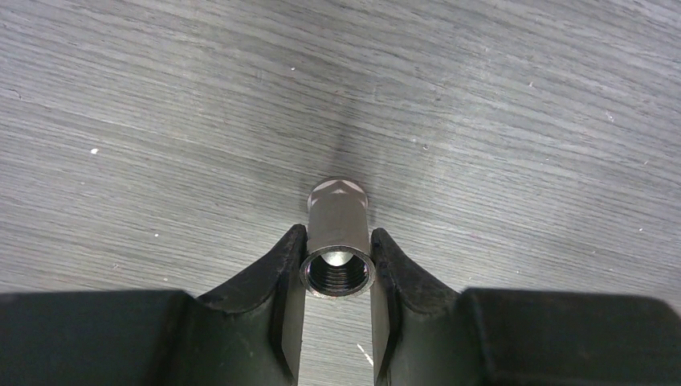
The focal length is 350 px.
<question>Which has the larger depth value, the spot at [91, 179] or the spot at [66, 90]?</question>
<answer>spot at [91, 179]</answer>
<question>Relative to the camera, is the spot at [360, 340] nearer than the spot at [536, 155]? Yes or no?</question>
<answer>no</answer>
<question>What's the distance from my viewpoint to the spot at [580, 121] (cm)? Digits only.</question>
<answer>13.0</answer>
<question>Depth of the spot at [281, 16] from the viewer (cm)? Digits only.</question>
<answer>11.1</answer>
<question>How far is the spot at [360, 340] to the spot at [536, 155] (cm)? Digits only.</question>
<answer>14.0</answer>
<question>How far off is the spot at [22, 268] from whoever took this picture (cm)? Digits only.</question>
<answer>17.5</answer>
